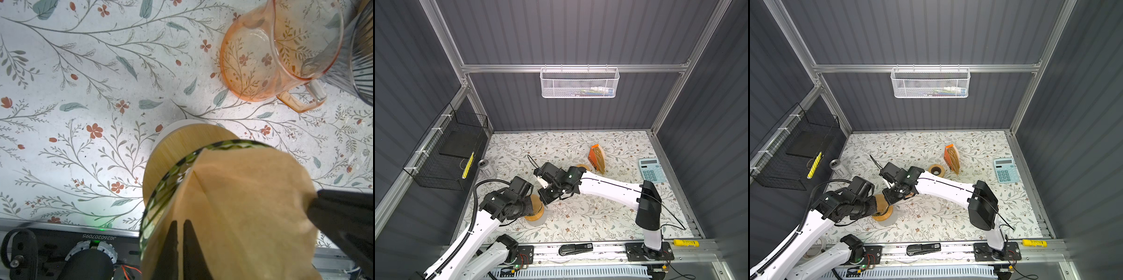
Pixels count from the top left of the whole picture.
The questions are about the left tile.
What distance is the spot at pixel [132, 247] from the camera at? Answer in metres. 0.229 metres.
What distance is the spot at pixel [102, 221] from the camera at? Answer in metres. 0.220 metres.
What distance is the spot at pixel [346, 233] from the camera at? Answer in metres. 0.079 metres.
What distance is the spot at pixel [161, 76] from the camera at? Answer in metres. 0.206 metres.
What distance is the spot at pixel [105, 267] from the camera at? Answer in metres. 0.196 metres.
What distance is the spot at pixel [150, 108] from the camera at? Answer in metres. 0.209 metres.
